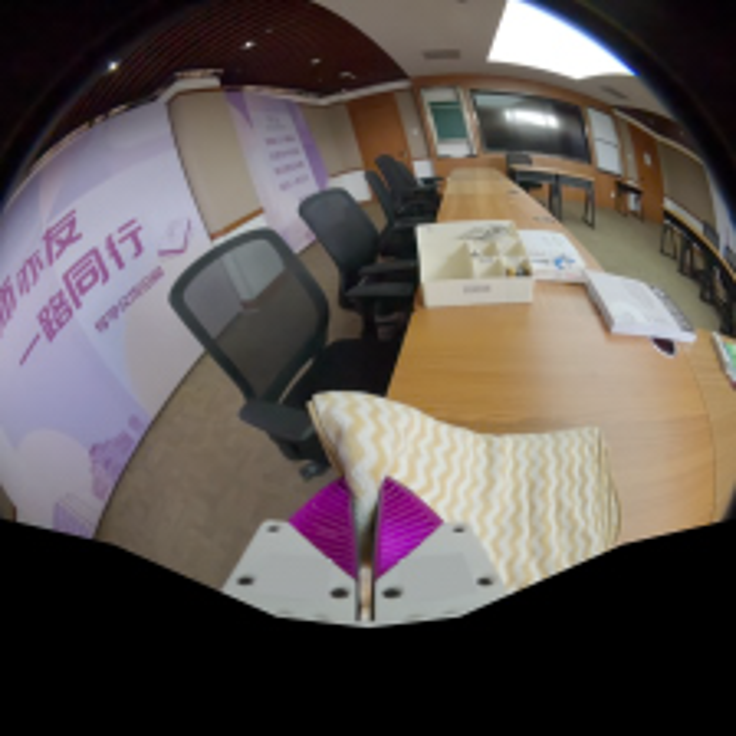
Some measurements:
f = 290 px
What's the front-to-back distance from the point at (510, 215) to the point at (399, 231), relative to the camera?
2.1 ft.
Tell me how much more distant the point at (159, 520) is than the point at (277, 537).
3.2 ft.
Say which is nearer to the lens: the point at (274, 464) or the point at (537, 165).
The point at (274, 464).
